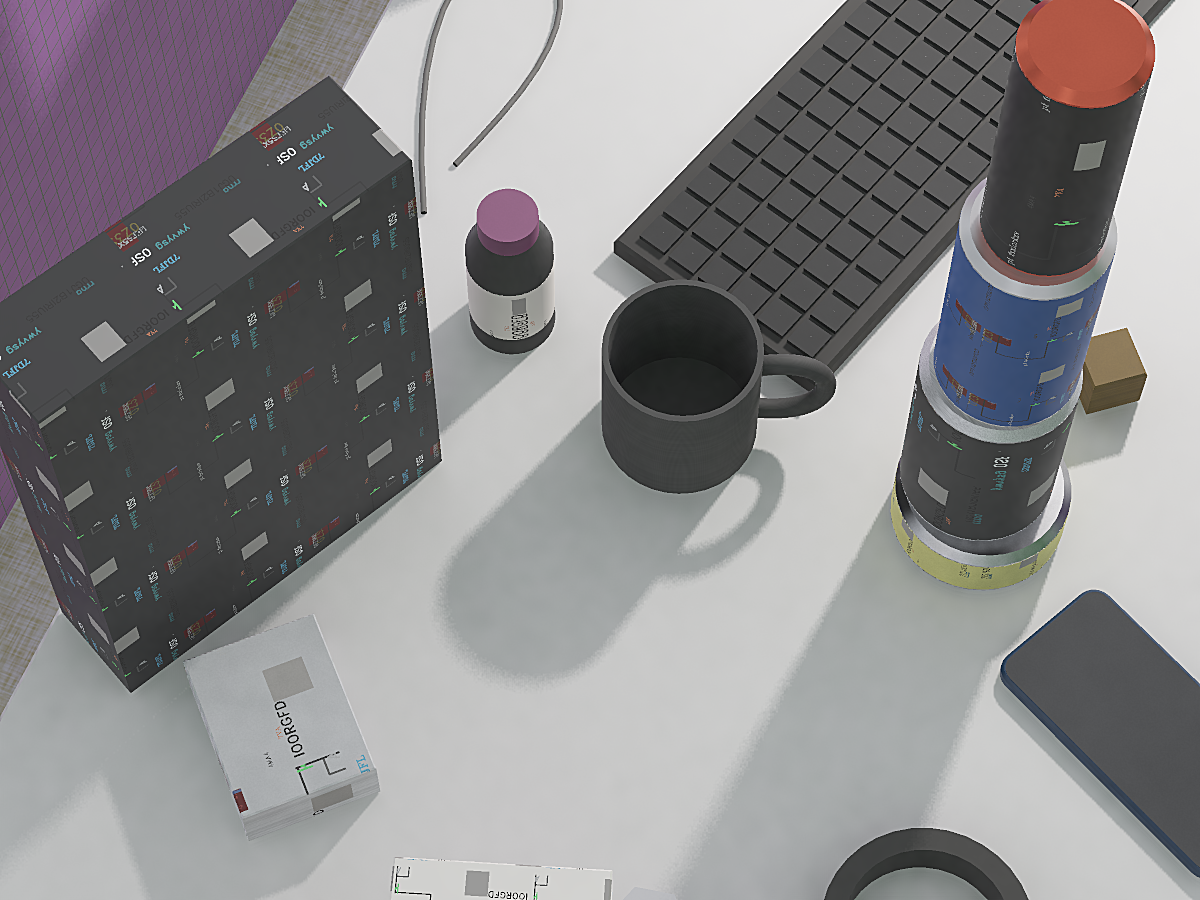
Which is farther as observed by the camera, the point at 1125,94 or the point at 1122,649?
the point at 1122,649

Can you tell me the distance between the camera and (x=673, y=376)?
61.86 inches

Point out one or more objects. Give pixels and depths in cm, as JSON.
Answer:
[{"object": "mug", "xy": [687, 374], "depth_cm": 157.2}, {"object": "bottle", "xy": [510, 274], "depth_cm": 151.7}]

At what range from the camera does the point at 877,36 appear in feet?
5.411

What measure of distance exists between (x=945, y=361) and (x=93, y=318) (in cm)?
37.4

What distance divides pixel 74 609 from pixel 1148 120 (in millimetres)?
613

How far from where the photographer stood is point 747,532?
153.6 cm

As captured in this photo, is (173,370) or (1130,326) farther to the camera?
(1130,326)

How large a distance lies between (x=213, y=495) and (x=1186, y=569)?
476mm

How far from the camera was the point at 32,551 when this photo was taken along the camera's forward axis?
2.372 meters

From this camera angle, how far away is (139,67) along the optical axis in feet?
7.598

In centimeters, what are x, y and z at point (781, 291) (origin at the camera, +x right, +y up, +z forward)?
(9.2, 8.0, 158.2)

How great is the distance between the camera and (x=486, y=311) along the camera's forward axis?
155.0 centimetres

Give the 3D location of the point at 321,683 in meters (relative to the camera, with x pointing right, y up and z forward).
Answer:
(-0.130, -0.109, 1.466)

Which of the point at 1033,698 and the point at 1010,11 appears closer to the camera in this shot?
the point at 1033,698

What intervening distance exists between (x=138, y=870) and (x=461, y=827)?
0.496 feet

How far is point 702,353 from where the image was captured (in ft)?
5.145

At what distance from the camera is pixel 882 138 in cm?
162.0
